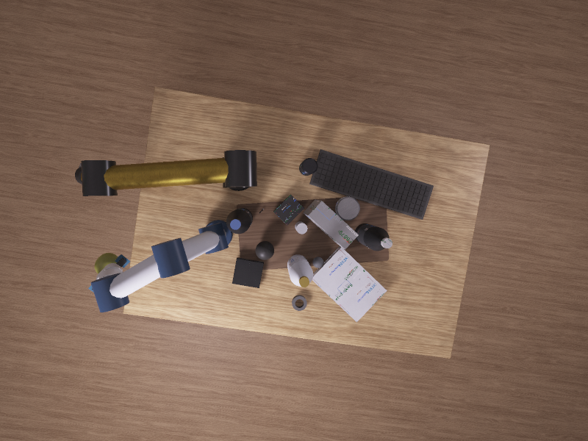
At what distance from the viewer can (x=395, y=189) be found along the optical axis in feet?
5.018

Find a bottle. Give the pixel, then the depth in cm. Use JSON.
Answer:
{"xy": [373, 237], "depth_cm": 133.0}

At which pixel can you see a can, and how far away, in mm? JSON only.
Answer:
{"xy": [348, 208], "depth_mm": 1503}

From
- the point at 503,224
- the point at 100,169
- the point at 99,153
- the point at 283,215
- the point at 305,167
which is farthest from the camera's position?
the point at 503,224

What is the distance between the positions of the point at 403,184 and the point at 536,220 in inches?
52.78

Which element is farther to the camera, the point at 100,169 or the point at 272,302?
the point at 272,302

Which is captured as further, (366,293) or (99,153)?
(99,153)

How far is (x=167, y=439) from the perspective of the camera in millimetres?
2387

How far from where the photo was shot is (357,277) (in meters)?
1.522

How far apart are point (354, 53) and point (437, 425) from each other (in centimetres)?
217.1

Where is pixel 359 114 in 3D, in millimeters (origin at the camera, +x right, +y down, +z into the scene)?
(357, -583, 2330)

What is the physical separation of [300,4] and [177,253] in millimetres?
1767

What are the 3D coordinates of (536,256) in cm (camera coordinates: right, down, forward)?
(139.1, 20.9, 243.9)

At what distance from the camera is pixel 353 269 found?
1519mm

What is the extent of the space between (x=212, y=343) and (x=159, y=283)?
0.963 metres

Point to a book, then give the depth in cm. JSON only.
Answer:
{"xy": [348, 284], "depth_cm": 152.2}

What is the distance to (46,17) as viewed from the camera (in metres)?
2.207

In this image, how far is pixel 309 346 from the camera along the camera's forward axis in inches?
94.40

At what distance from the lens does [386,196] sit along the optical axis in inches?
60.21

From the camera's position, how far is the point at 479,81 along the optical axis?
2.355 meters
